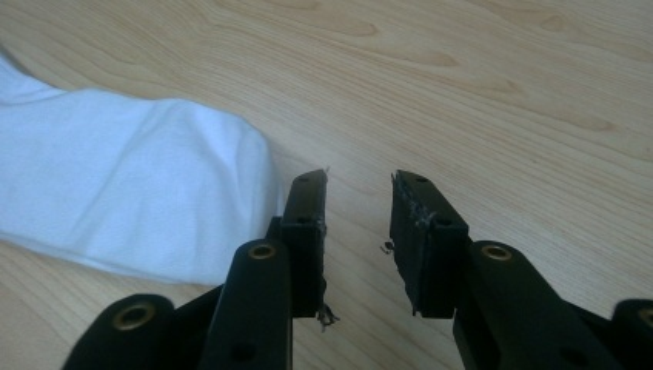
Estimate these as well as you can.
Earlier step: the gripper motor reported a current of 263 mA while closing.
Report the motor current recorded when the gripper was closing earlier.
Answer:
263 mA
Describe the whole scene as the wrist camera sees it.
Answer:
A black two-fingered gripper with worn, frayed finger pads is open above a pale wood-grain surface. A piece of white fabric lies on the left, partly out of view and partly behind the left finger. Nothing is held between the fingers.
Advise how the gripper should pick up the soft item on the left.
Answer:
Pinch a fold of fabric gently
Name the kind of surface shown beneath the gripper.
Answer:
A light wood-grain surface
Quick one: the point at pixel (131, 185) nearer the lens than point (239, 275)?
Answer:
No
